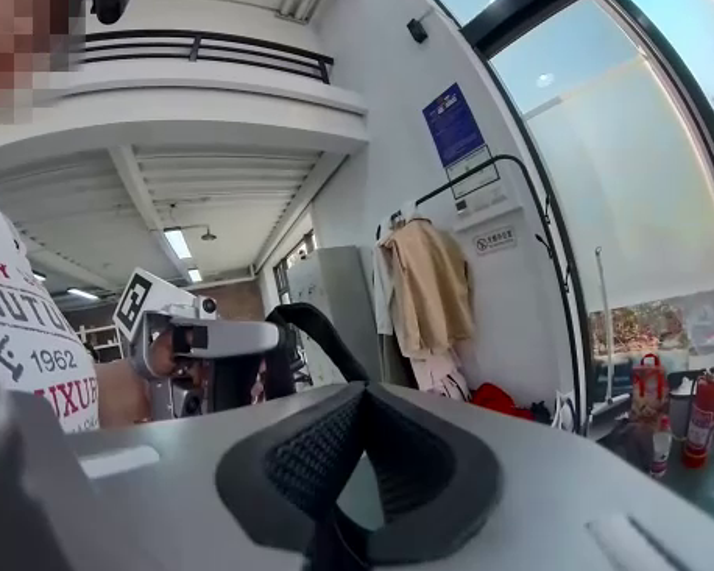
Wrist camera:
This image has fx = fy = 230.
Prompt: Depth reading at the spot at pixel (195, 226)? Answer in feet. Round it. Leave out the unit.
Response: 9

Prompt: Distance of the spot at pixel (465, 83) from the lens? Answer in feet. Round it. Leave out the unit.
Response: 3

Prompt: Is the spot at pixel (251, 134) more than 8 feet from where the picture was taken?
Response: no

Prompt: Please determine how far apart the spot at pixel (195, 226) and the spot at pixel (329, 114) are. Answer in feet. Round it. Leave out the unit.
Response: 7

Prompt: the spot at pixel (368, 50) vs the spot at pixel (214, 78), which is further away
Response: spot at pixel (368, 50)

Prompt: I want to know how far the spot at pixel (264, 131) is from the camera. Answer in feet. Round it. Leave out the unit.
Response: 5

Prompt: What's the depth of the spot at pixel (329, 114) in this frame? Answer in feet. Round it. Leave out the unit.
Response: 5

